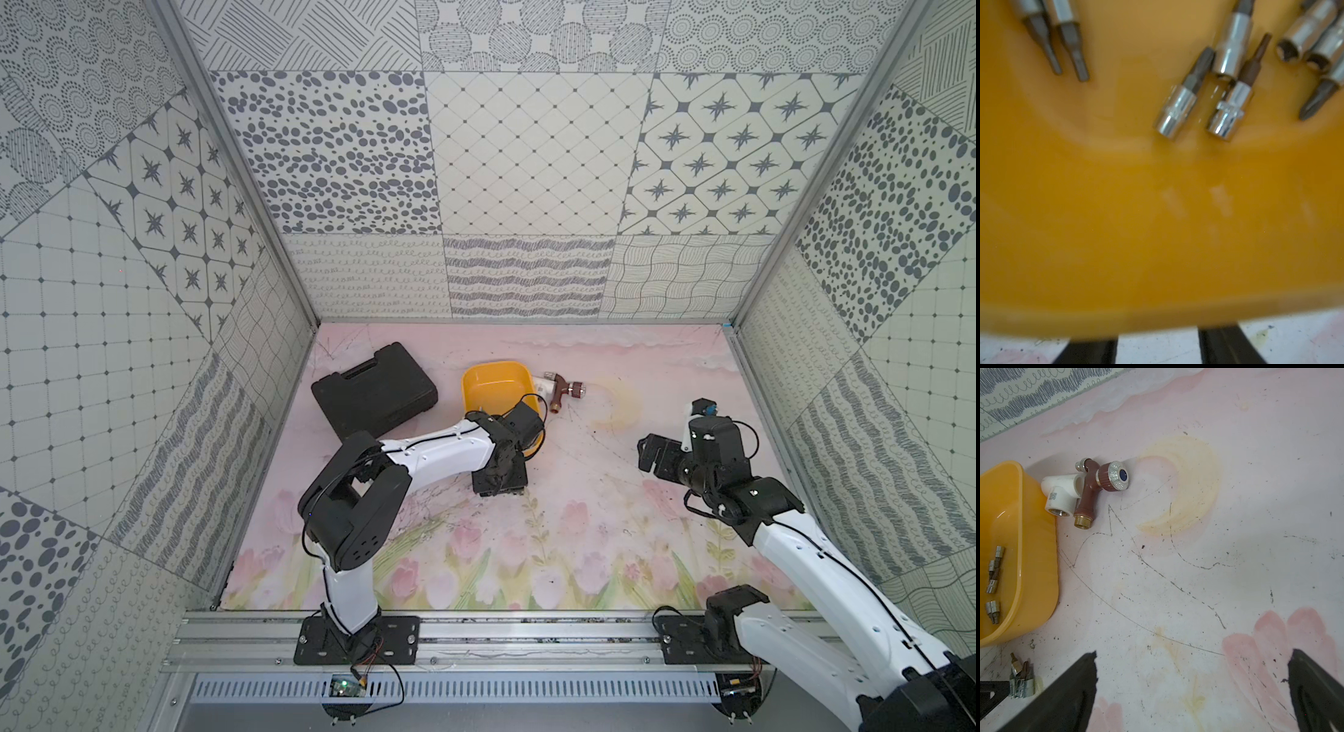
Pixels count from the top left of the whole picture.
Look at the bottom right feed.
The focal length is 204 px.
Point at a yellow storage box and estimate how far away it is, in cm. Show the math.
Position in the image: (1037, 544)
Edge pixels: (989, 645), (1004, 461)
Apparent size = √((1004 − 989)² + (645 − 461)²) = 185 px
Physical size ≈ 24.5 cm
Distance from the camera = focal length × physical size ÷ apparent size = 204 × 24.5 ÷ 185 = 27.0 cm
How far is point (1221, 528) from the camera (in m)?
0.250
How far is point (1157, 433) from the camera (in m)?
0.324
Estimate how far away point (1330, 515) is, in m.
0.218
